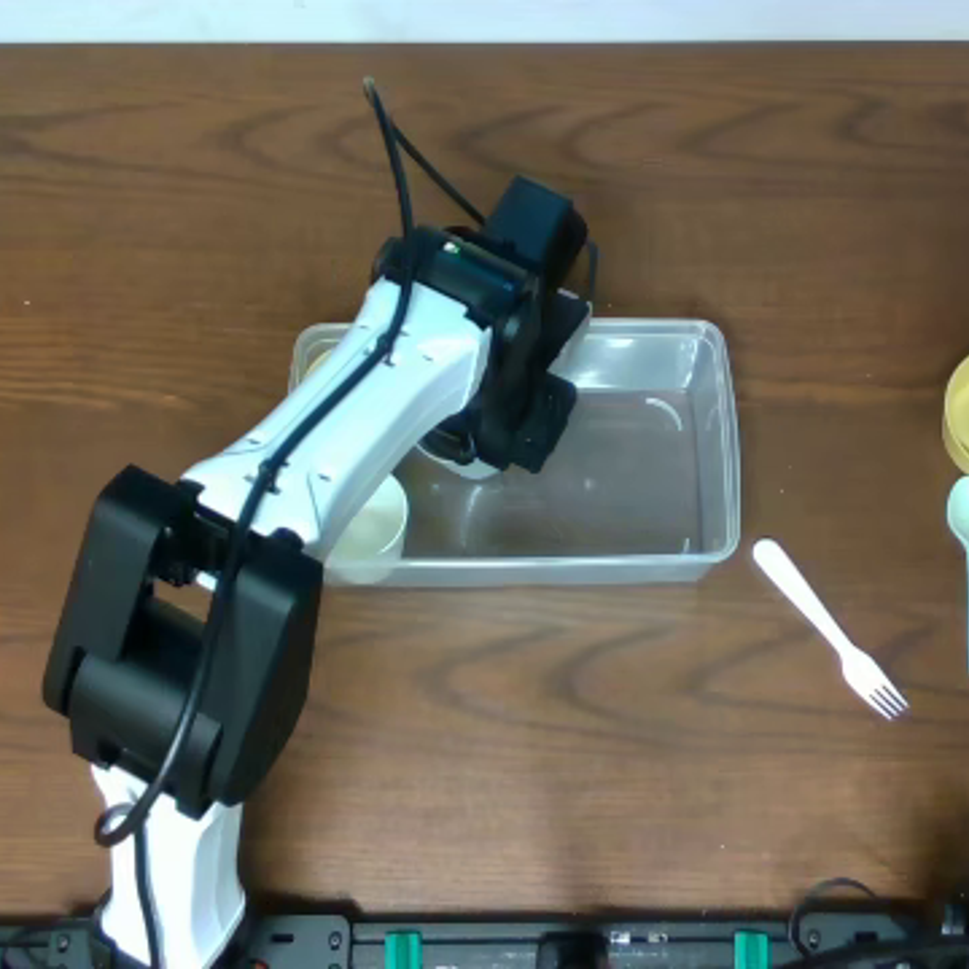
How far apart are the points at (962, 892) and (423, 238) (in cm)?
49.1
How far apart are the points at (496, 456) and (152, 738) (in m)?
0.339
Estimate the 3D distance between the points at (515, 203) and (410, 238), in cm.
9.2
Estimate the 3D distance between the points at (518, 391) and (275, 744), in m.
0.290
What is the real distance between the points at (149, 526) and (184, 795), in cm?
11.8
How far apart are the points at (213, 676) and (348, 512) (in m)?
0.102
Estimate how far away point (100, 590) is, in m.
0.485
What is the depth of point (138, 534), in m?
0.474
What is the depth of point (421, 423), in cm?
59.0
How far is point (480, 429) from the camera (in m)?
0.763
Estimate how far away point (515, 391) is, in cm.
73.6
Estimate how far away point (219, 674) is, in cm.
47.8
